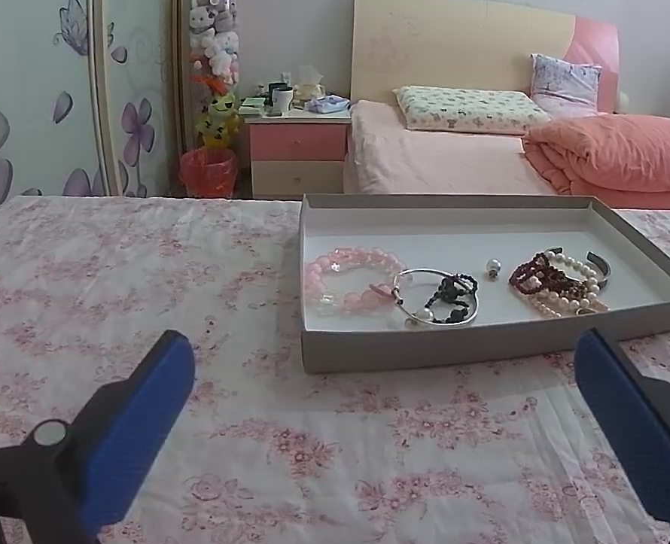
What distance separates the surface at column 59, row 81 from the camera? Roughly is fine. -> 1102 millimetres
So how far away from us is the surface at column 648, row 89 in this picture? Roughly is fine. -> 2178 millimetres
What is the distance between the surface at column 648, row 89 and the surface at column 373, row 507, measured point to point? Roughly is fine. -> 2974 millimetres
